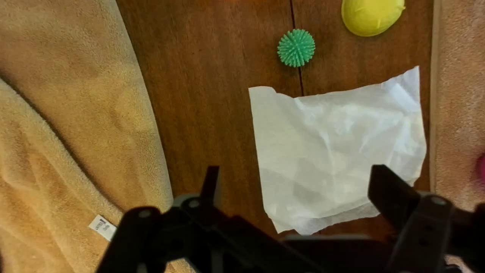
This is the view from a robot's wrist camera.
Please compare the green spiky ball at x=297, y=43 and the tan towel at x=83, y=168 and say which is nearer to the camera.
The green spiky ball.

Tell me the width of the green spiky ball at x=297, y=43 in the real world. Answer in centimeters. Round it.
4 cm.

